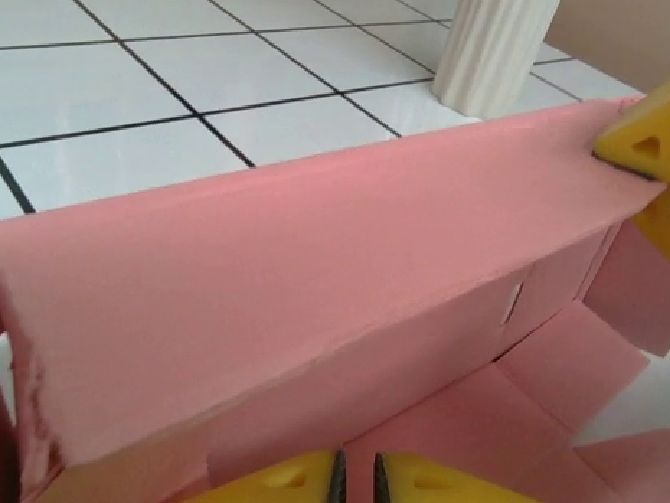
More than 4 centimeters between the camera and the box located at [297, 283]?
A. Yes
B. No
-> A. Yes
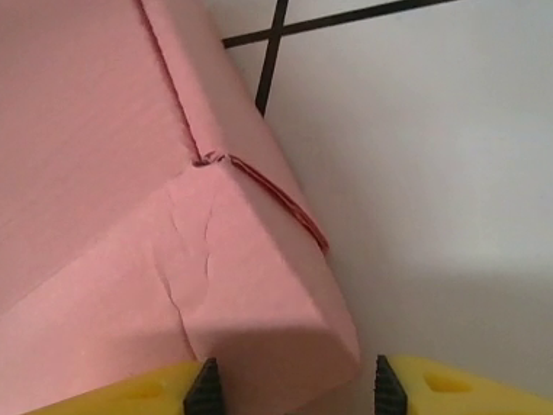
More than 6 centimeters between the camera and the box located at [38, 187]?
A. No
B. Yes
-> B. Yes
